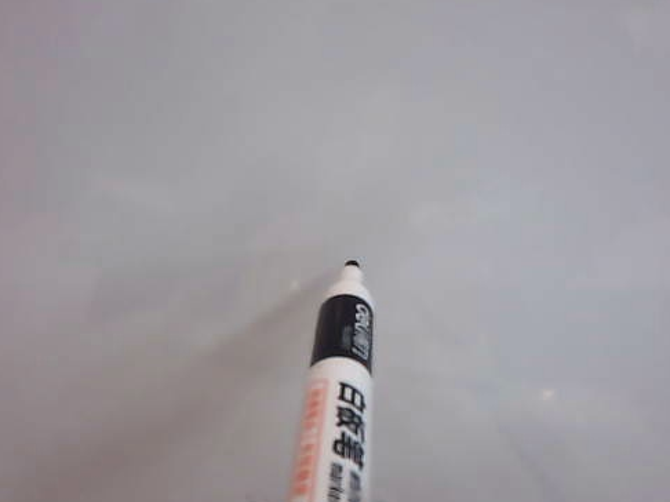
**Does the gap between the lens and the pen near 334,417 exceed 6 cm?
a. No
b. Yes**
b

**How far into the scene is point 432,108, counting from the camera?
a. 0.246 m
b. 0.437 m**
a

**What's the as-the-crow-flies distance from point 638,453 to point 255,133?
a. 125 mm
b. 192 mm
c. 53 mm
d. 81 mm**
b

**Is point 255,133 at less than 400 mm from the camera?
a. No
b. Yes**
b

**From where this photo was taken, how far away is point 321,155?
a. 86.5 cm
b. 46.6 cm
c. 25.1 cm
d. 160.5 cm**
c

